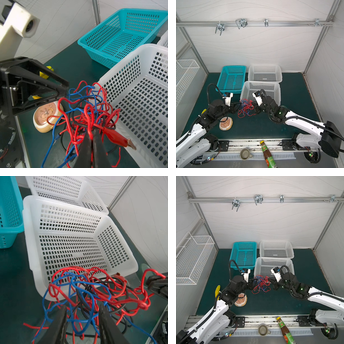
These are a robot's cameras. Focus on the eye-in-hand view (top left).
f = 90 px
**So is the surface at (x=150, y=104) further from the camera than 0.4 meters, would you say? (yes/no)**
no

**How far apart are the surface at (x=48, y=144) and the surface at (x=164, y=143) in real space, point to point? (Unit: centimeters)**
32.9

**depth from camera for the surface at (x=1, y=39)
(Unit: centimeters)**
12.8

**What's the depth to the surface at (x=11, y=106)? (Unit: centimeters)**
14.1

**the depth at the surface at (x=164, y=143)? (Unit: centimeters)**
22.2

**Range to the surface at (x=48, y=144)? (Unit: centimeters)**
32.0

